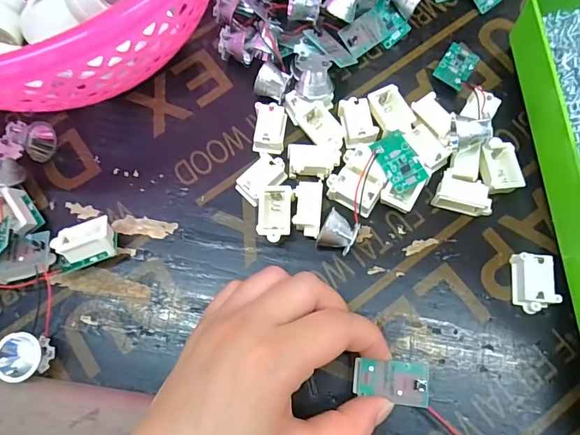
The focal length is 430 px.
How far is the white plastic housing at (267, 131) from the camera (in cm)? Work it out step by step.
Endpoints: (271, 102), (268, 153)
Physical span ≈ 3.0 cm
Span in pixels = √((271 - 268)² + (153 - 102)²) = 51 px
Distance = focal length · physical span / span in pixels = 430 · 3.0 / 51 = 25.3 cm
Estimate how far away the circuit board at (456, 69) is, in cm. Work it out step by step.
Endpoints: (469, 48), (445, 83)
Physical span ≈ 2.6 cm
Span in pixels = √((469 - 445)² + (83 - 48)²) = 42 px
Distance = focal length · physical span / span in pixels = 430 · 2.6 / 42 = 26.6 cm
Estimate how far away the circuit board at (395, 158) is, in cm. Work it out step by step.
Endpoints: (383, 137), (414, 188)
Physical span ≈ 3.3 cm
Span in pixels = √((414 - 383)² + (188 - 137)²) = 60 px
Distance = focal length · physical span / span in pixels = 430 · 3.3 / 60 = 23.6 cm
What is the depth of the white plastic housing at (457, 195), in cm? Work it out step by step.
Endpoints: (436, 190), (492, 211)
Physical span ≈ 3.3 cm
Span in pixels = √((492 - 436)² + (211 - 190)²) = 60 px
Distance = focal length · physical span / span in pixels = 430 · 3.3 / 60 = 23.6 cm
